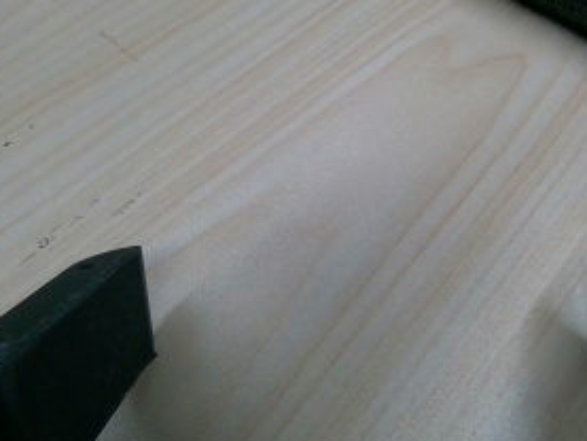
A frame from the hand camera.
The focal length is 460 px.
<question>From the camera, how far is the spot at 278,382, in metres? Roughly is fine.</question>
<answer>I'd say 0.10 metres.</answer>
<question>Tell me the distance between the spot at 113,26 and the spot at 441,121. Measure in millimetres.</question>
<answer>Around 106 millimetres, point to point.</answer>
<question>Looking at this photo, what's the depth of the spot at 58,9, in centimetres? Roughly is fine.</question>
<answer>It's 16 centimetres away.</answer>
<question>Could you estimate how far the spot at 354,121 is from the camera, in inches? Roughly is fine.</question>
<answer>That's 5 inches.</answer>
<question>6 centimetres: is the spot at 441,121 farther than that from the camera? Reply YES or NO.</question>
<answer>YES.</answer>
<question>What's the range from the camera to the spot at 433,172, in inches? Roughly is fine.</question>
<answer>Estimated at 5 inches.</answer>
